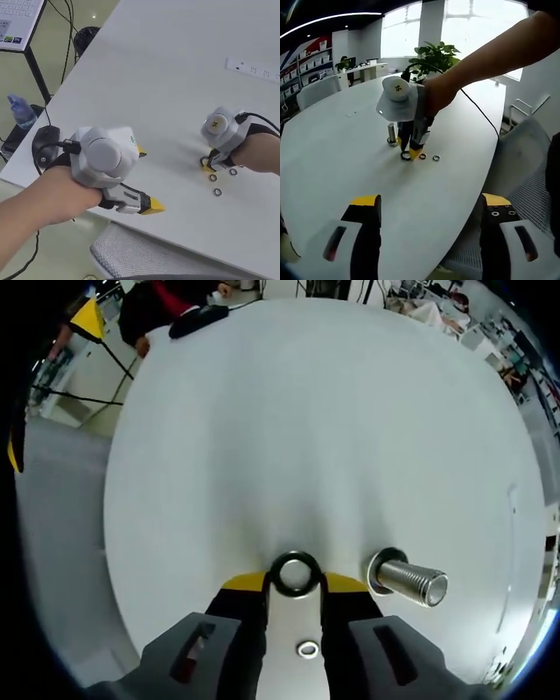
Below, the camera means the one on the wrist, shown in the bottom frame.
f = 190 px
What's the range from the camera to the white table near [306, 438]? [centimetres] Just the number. 14.1
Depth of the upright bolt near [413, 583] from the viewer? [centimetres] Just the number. 6.9
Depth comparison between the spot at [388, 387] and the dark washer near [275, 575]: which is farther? spot at [388, 387]
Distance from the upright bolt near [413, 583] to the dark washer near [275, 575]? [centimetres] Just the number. 8.7
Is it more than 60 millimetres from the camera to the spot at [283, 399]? yep
